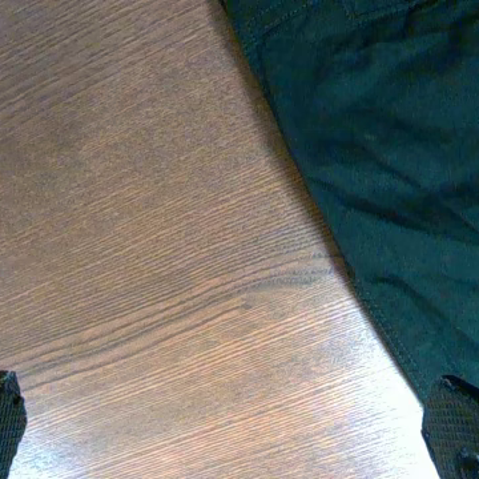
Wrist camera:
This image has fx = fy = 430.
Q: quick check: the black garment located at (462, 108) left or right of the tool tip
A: For the black garment located at (462, 108), it's right.
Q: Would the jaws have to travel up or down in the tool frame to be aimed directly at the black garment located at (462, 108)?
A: It's up in the gripper's frame.
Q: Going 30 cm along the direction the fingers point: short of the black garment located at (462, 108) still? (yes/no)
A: No.
